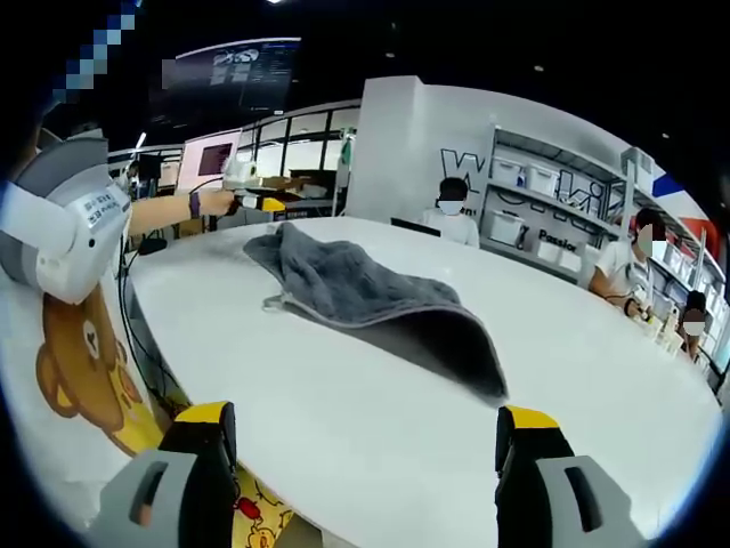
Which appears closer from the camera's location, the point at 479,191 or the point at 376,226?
the point at 376,226

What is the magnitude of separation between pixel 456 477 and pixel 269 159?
5484 mm

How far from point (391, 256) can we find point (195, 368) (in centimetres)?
56.9

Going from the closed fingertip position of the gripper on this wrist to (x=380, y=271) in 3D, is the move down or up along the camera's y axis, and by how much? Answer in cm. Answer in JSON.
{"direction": "up", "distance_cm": 9.3}

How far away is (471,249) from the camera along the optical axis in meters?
1.019

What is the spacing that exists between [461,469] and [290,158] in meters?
4.962

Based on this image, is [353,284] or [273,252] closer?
[353,284]

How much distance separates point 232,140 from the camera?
62.6 cm

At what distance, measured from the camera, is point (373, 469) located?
14.2cm

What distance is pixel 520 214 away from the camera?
6.842 feet

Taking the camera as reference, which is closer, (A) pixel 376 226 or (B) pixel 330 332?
(B) pixel 330 332

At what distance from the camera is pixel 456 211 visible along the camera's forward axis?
1.717 metres

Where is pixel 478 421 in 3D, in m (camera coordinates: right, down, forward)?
(0.106, 0.124, 0.188)

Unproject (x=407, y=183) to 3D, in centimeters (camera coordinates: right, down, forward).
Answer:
(48.5, -129.5, 264.2)

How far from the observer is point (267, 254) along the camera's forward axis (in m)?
0.528

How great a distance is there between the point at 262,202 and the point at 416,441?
48.4cm

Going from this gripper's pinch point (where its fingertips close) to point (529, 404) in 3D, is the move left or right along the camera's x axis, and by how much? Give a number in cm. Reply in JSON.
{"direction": "right", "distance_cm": 17.4}

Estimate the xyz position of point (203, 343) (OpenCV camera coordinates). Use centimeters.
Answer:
(-19.4, 6.1, 23.4)

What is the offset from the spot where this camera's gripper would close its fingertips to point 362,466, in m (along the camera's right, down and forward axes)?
(-0.015, 0.073, 0.016)

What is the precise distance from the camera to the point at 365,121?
8.616 ft

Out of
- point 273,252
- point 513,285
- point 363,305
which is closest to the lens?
point 363,305

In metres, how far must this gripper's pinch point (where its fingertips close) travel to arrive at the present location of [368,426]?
0.079

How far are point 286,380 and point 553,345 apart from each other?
0.427m

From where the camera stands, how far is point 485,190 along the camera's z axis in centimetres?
201.8

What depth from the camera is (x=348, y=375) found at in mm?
237

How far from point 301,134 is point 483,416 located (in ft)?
16.012

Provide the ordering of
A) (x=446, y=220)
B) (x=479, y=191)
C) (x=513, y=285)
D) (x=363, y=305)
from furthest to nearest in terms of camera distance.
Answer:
(x=479, y=191)
(x=446, y=220)
(x=513, y=285)
(x=363, y=305)
